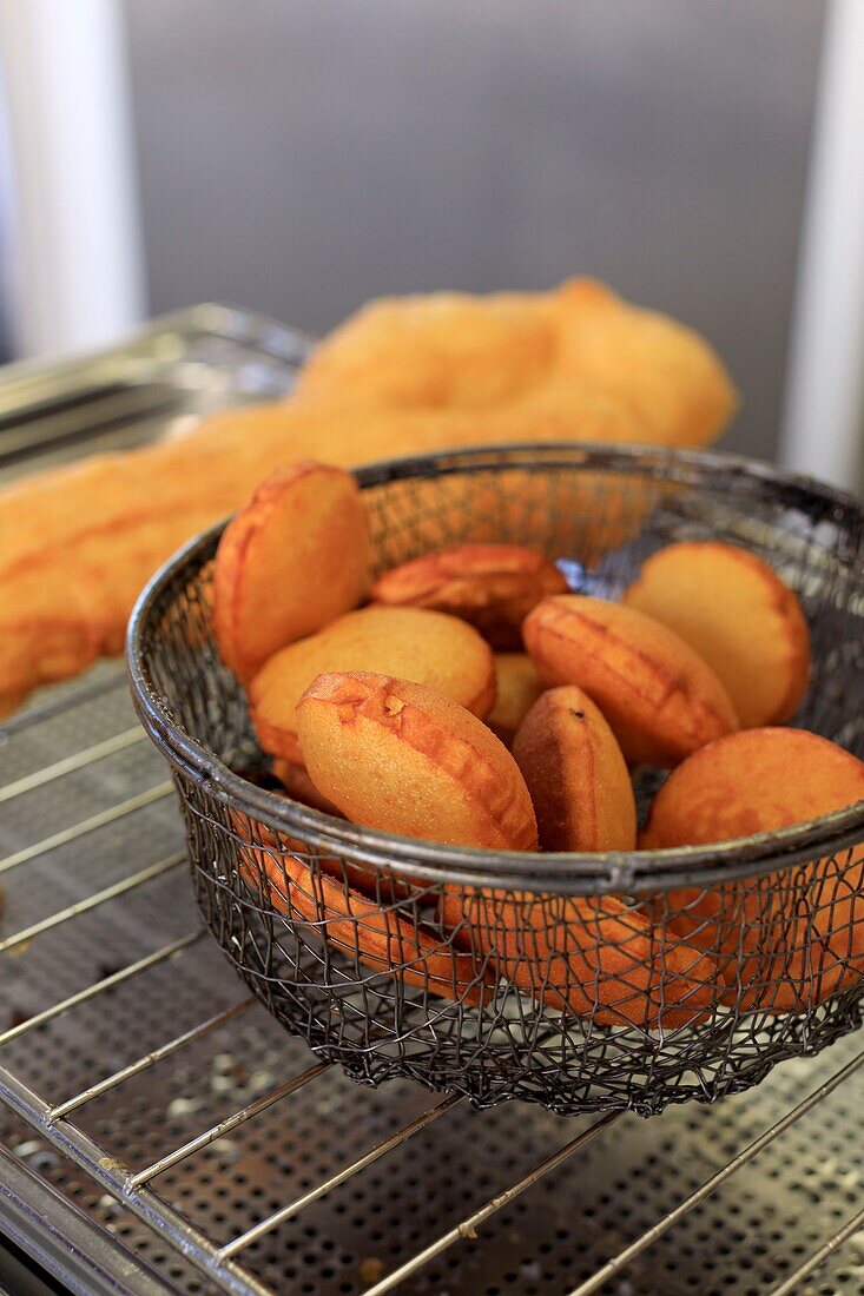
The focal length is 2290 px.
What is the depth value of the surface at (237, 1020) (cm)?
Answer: Approx. 75.6 centimeters.
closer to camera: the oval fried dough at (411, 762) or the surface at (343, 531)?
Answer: The oval fried dough at (411, 762).
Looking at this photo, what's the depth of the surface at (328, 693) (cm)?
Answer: Approx. 60.7 centimeters.
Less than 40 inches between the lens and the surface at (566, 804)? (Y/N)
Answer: Y.
